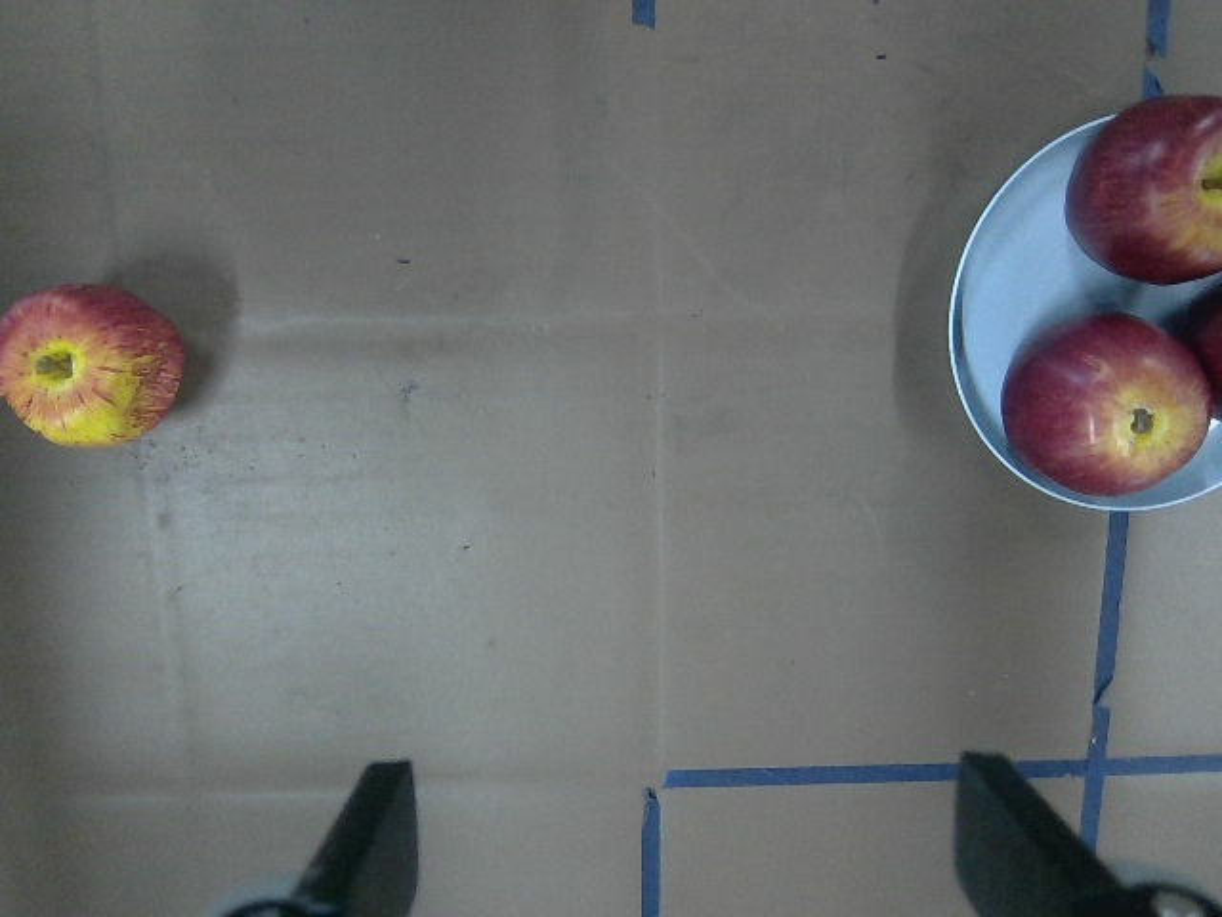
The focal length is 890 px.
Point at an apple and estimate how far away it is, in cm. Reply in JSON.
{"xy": [90, 358], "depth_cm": 36.5}
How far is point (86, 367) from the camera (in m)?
0.365
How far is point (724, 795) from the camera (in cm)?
47.3
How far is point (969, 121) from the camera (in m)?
0.413
